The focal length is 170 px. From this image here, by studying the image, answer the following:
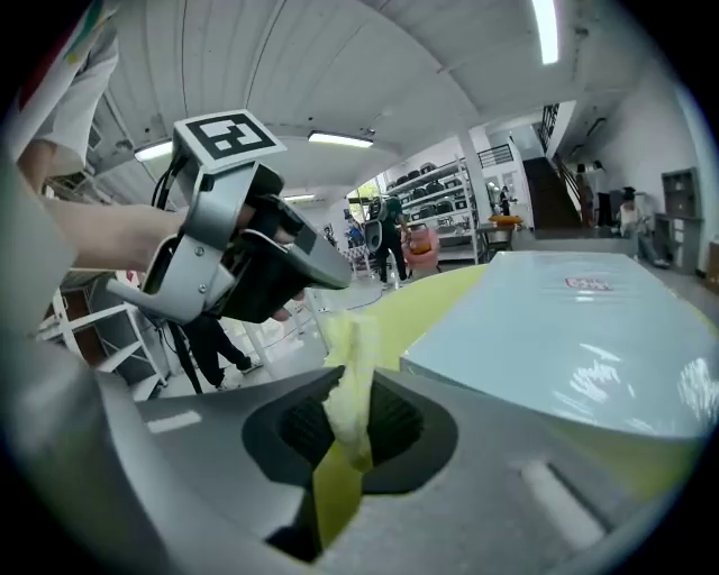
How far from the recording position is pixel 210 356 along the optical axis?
115.0cm

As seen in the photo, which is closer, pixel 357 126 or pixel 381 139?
pixel 357 126

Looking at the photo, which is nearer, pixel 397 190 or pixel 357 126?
pixel 357 126

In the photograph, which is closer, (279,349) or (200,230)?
(200,230)

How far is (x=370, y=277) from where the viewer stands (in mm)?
3882

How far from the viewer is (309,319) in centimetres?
229.1

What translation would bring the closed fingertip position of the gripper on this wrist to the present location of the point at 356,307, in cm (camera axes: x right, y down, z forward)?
(2.4, 27.4, 223.7)

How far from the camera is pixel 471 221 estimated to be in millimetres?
2461

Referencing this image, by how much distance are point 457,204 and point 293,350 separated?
342.2cm

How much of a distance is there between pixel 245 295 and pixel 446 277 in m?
0.404

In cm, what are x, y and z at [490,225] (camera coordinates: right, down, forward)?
(223.9, -97.3, 230.3)

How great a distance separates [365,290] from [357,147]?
288.1cm

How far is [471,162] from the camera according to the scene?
2398 millimetres

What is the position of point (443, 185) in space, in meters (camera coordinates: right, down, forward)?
(1.653, -1.846, 2.734)

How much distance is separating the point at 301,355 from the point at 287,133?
9.511 ft

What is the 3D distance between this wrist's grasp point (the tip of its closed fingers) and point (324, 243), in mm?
93

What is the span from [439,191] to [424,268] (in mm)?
1574

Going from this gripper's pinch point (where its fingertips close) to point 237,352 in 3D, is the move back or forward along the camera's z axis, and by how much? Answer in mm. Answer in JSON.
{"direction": "forward", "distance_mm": 1243}

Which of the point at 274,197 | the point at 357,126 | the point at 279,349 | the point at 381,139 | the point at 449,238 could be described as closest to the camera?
the point at 274,197

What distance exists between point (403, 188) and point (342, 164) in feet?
5.090

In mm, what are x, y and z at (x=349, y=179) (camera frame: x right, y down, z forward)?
(-158, -3025, 4453)

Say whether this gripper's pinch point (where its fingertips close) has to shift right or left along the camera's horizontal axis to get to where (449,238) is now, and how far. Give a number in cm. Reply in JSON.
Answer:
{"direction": "right", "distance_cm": 208.6}

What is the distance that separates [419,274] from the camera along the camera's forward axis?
10.003 feet

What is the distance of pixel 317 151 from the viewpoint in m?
2.705

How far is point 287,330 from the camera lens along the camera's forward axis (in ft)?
6.883

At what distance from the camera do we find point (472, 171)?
8.057 feet

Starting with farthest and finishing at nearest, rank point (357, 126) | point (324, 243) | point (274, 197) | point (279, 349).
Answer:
point (357, 126) > point (279, 349) > point (324, 243) > point (274, 197)
